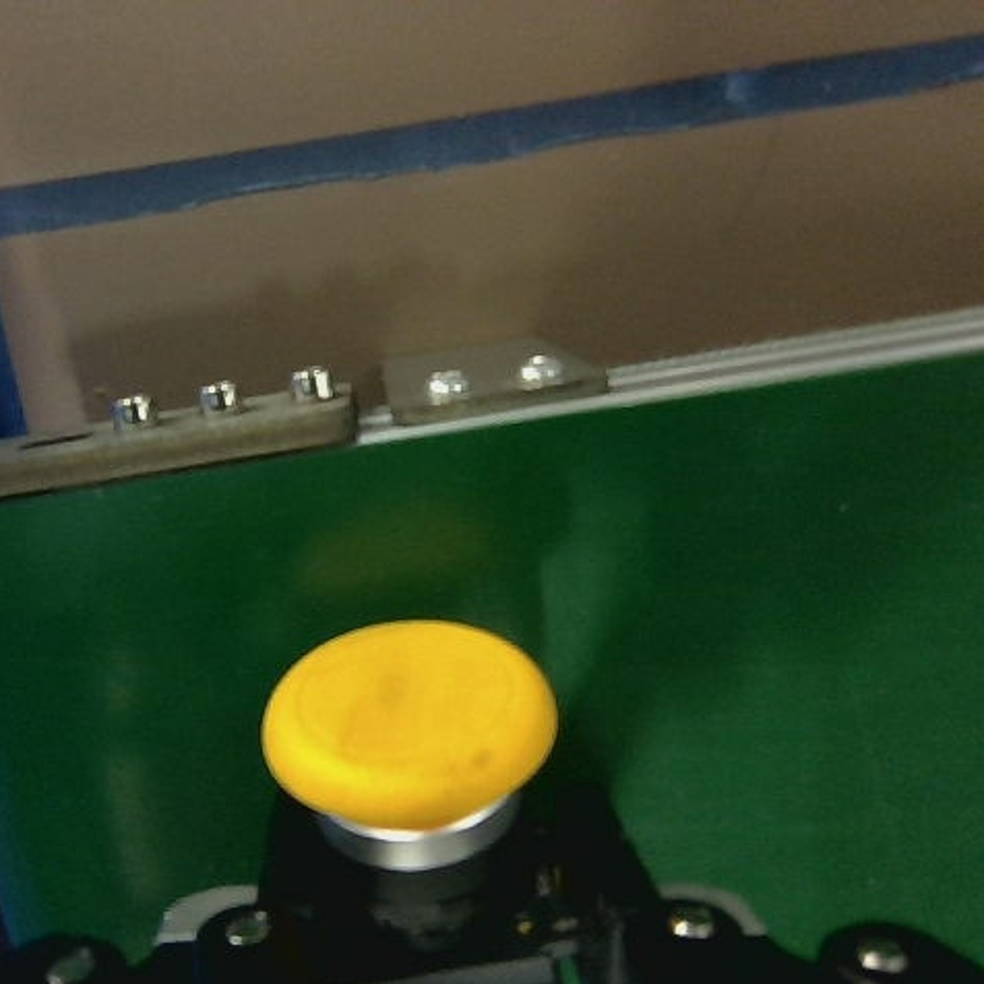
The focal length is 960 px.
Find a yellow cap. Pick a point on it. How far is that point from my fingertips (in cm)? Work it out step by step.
Where the fingertips would meet: at (437, 843), depth ≈ 16.0 cm
Yellow cap: at (408, 716), depth ≈ 13.8 cm
Forward = object depth − fingertip depth = 13.8 − 16.0 = -2.2 cm
Right of the fingertips ≈ -0.6 cm
Down from the fingertips ≈ -2.6 cm
Straight-line distance = √(forward² + right² + down²) = √((-2.2)² + (-0.6)² + (-2.6)²) = 3.5 cm
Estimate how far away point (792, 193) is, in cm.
20.1
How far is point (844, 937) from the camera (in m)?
0.106
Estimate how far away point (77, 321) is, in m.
0.210
